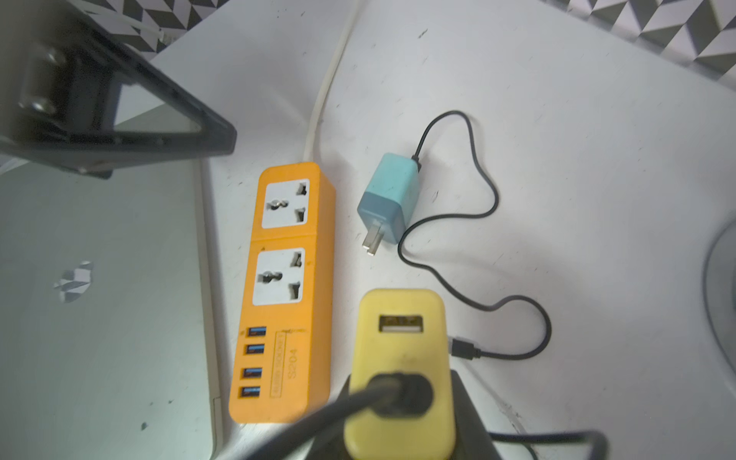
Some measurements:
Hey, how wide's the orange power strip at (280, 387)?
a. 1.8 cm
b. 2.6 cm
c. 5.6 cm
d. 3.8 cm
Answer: c. 5.6 cm
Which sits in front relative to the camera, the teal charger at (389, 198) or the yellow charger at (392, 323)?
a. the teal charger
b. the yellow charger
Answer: b. the yellow charger
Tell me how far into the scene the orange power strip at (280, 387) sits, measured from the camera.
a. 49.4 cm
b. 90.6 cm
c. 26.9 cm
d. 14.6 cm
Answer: d. 14.6 cm
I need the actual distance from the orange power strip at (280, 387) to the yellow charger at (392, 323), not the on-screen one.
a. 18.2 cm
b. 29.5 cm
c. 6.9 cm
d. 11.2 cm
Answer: d. 11.2 cm
